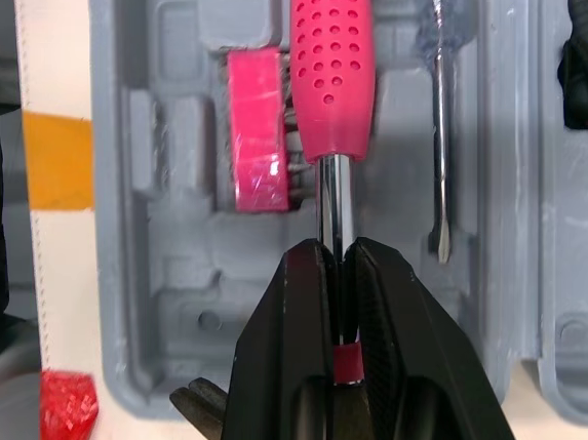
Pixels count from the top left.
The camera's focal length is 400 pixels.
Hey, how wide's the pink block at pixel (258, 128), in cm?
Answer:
roughly 1.6 centimeters
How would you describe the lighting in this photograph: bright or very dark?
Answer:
Bright
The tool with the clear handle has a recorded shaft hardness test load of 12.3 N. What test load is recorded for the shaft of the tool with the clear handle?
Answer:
12.3 N
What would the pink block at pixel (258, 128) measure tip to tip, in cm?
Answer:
roughly 4.7 centimeters
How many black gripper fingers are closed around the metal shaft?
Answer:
Two fingers
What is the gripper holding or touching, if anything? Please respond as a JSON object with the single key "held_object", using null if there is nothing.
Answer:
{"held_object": "metal shaft of a tool with a pink handle"}
